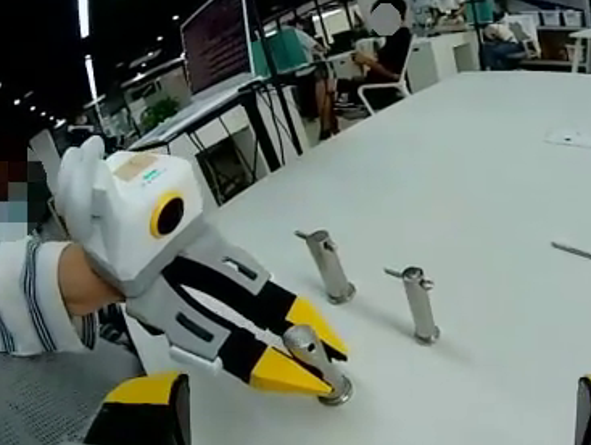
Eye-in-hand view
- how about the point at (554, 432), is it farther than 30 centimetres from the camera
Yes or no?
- no
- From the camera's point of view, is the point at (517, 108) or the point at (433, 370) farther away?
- The point at (517, 108) is further.
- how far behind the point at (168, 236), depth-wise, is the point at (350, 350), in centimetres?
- About 5.5 centimetres further away.
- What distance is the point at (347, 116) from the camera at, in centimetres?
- Somewhere near 232.9 centimetres.
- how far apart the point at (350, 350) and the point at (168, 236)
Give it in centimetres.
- Straight line: 15.1 centimetres.
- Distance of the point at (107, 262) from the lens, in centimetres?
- 16.3 centimetres, roughly.
